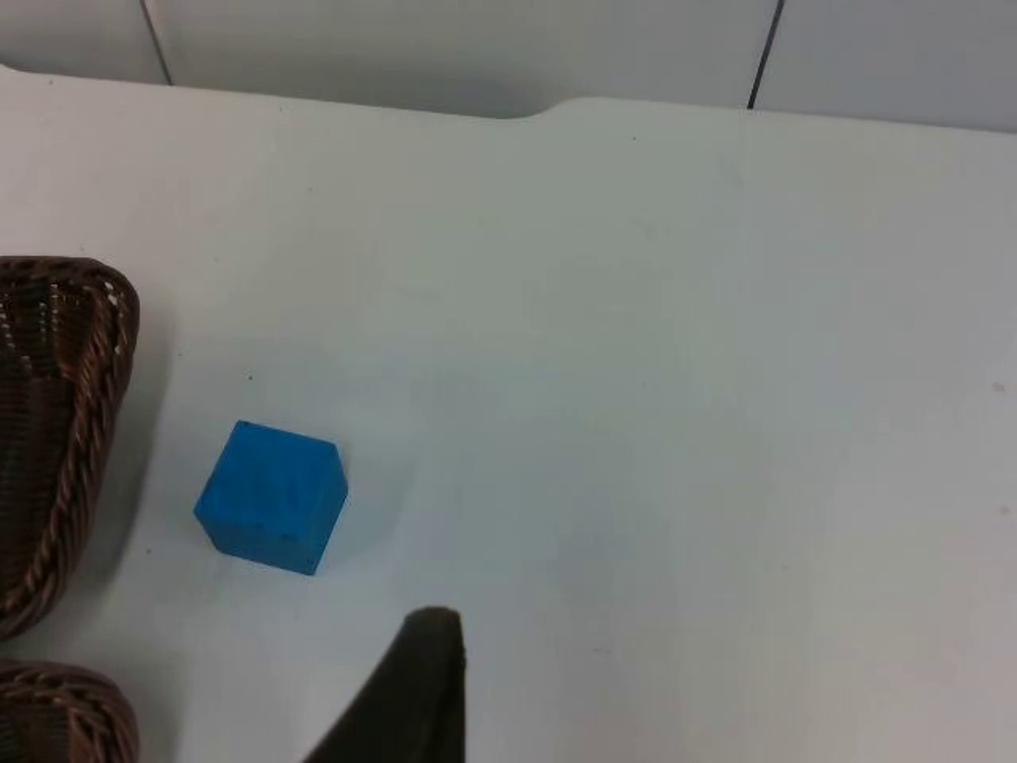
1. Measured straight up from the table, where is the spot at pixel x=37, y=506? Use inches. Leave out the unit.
0.6
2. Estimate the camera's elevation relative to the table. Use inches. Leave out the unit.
17.3
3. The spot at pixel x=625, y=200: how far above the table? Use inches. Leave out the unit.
0.0
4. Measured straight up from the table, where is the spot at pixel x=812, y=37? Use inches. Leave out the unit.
2.4
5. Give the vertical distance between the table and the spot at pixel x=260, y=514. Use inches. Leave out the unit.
1.9
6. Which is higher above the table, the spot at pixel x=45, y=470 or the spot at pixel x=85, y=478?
spot at pixel x=85, y=478
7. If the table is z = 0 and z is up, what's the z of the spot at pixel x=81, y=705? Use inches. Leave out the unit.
2.7
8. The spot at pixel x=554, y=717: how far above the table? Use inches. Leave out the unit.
0.0
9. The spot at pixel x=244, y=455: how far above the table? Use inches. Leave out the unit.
1.9
